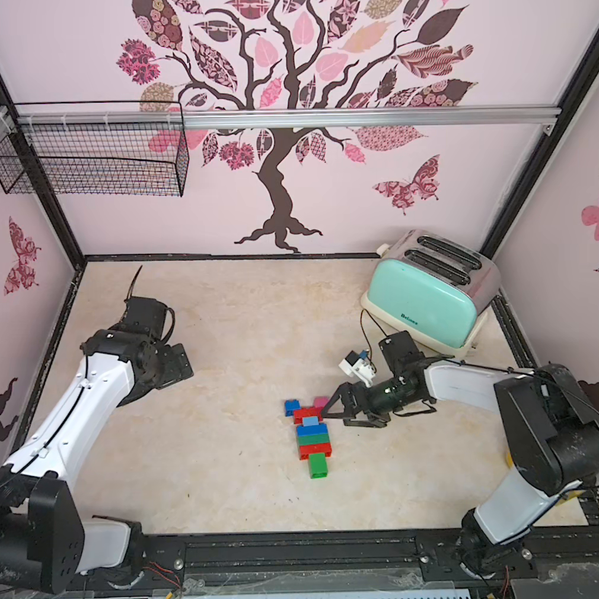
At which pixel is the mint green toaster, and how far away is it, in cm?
(439, 292), 92.2 cm
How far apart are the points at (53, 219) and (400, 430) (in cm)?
98.6
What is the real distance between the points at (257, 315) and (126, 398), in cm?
45.0
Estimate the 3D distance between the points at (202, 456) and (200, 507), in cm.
10.2
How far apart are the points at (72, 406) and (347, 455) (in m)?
0.585
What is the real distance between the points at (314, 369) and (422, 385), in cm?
33.7
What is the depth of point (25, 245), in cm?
101.7
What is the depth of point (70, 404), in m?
0.494
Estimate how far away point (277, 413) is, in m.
0.933
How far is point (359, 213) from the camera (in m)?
1.198
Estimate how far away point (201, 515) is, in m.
0.812
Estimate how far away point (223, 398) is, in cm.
96.2
